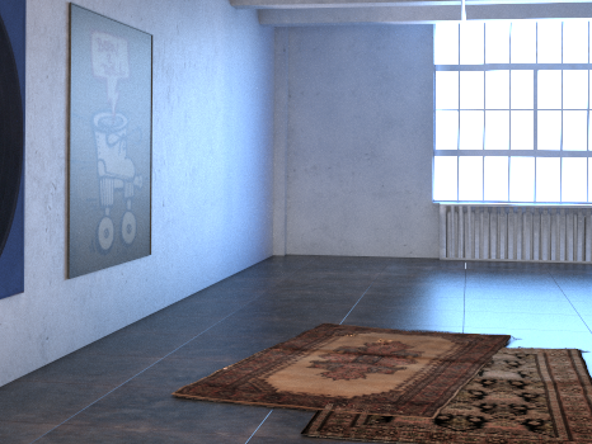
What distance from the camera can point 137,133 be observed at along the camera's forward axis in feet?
33.6

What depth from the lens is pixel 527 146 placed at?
17390mm

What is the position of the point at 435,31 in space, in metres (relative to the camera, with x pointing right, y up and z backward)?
(2.15, 2.96, -17.48)

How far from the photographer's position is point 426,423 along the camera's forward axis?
650 centimetres

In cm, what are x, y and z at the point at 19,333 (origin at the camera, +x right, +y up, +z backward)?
(-189, -76, -763)

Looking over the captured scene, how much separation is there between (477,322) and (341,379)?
10.8 feet

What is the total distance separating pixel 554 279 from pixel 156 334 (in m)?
6.68

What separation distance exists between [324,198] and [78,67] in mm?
9447

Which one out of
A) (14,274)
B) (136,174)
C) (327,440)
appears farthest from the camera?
(136,174)

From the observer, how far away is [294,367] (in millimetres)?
8060

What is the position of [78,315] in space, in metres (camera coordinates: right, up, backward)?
(-1.71, -0.73, -8.80)

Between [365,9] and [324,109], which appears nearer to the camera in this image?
[365,9]

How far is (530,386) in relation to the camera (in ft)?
25.0

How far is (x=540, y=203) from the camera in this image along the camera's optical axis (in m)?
17.3

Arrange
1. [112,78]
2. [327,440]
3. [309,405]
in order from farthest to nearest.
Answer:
[112,78] > [309,405] > [327,440]

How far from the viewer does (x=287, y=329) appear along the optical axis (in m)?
10.0

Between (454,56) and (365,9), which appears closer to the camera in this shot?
(365,9)

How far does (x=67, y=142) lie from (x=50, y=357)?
1618mm

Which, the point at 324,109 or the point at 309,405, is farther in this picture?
the point at 324,109

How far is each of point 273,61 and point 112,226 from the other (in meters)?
8.37

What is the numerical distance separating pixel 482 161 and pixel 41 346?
35.1 ft

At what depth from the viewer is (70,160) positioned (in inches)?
333

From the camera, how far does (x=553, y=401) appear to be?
7.16 m
